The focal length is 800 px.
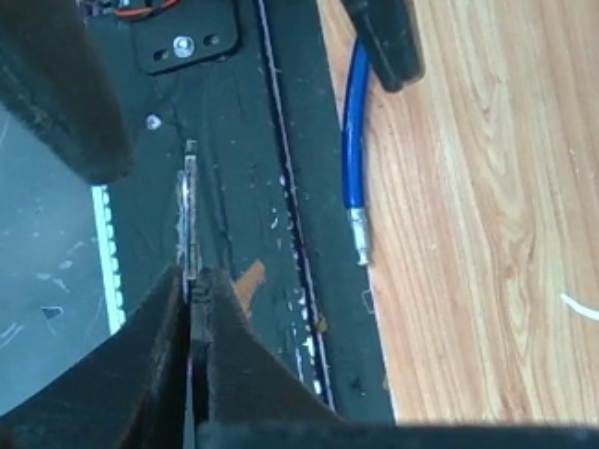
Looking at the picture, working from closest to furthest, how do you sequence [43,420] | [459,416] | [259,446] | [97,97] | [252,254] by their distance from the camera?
[259,446] → [43,420] → [97,97] → [459,416] → [252,254]

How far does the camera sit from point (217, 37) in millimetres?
487

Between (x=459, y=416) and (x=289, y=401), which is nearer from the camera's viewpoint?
(x=289, y=401)

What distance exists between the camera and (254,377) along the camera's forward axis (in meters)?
0.09

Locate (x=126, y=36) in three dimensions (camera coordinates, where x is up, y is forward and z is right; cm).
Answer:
(12.4, 50.8, -11.4)

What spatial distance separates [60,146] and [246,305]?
0.37 meters

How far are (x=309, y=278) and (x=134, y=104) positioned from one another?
0.16 m

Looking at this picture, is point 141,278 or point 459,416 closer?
point 459,416

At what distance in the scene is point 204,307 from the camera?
0.12m

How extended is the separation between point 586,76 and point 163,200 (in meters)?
0.25

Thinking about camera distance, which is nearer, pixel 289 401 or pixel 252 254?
pixel 289 401

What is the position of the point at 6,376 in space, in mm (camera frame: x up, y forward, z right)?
(-101, 519, -196)

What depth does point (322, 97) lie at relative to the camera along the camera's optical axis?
1.560ft

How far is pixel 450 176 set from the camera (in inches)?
17.52

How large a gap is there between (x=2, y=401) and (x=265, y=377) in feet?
1.57

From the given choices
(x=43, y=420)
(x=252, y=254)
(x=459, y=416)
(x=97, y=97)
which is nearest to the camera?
(x=43, y=420)

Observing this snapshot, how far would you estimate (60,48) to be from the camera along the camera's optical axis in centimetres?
11.5

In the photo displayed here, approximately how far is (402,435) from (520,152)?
41.8 cm

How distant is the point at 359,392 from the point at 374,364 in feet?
0.06

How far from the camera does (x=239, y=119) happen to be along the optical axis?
485mm

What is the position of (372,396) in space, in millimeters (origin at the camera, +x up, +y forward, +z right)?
(-96, 455, 39)

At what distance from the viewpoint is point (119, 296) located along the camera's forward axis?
19.60 inches

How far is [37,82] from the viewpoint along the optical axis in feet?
0.35
